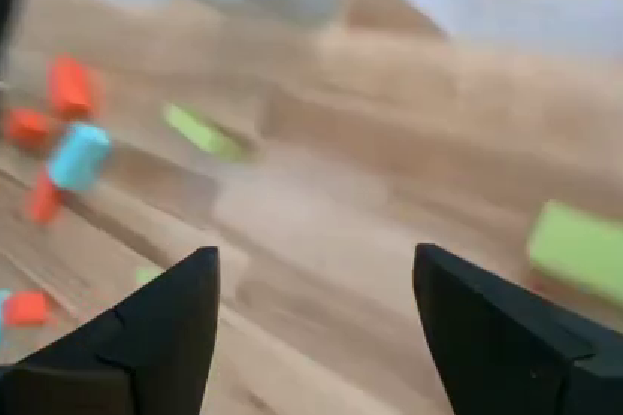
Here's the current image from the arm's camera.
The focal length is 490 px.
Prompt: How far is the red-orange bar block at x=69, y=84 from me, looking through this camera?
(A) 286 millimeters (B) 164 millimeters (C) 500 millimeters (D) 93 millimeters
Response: C

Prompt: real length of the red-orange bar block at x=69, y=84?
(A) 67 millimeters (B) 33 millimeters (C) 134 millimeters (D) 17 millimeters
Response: A

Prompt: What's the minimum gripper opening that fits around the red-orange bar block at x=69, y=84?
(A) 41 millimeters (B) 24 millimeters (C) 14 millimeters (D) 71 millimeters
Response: A

